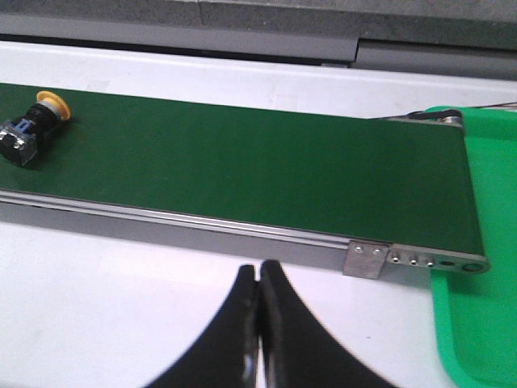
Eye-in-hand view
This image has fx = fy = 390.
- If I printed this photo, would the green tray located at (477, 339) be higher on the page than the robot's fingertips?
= no
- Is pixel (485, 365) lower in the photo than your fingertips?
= yes
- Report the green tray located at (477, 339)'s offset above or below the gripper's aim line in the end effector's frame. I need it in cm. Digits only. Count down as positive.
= 17
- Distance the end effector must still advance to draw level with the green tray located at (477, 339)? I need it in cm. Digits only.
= 17
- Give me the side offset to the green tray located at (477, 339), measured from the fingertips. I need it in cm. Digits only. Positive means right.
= 19
